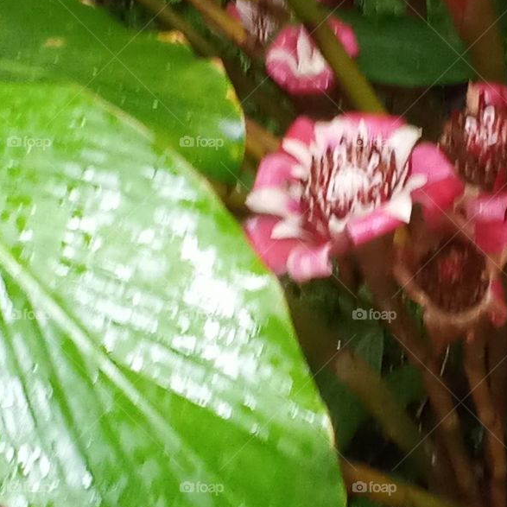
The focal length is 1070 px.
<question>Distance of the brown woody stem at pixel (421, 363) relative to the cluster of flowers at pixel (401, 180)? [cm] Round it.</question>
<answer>14</answer>
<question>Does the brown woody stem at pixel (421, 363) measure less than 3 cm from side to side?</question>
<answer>Yes</answer>
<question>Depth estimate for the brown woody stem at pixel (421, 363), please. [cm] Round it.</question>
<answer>71</answer>
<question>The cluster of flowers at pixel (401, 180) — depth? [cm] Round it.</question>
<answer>64</answer>
